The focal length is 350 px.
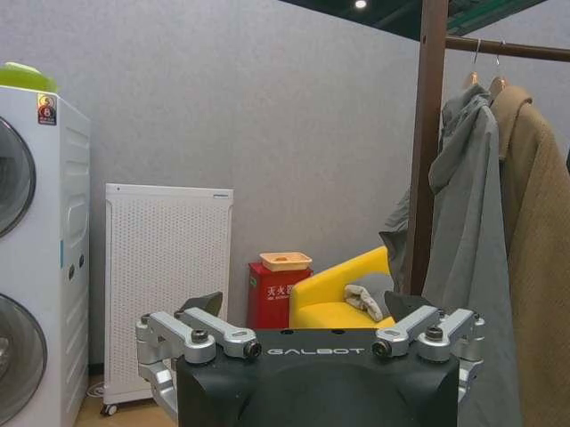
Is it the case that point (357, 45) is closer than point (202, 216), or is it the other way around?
point (202, 216)

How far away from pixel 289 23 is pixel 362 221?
1.392 m

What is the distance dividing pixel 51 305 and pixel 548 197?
143.1 cm

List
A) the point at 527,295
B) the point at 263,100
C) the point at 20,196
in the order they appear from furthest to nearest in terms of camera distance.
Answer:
the point at 263,100 > the point at 20,196 > the point at 527,295

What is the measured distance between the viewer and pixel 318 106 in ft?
7.533

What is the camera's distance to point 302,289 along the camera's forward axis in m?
2.018

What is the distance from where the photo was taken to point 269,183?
2.217 meters

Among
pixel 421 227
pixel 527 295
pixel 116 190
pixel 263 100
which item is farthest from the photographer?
pixel 263 100

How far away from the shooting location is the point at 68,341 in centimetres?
134.0

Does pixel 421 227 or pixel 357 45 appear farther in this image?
pixel 357 45

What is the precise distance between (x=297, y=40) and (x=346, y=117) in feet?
1.927

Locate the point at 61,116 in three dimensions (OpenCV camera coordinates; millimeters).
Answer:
(-766, -345, 1188)

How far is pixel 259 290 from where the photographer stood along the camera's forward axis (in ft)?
6.659

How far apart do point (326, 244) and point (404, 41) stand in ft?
5.039

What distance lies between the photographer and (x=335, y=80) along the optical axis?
7.624ft

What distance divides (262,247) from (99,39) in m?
1.436

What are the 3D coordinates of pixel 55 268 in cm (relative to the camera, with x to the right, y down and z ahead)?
(-79.7, 17.8, 120.2)

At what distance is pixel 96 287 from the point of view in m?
1.868

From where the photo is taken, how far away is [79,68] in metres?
1.744

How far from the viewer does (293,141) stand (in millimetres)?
2252

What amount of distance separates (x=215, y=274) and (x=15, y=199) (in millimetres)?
878

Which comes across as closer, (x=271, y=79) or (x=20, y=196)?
(x=20, y=196)

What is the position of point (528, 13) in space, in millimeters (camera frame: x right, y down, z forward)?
(1396, -1172, 2011)
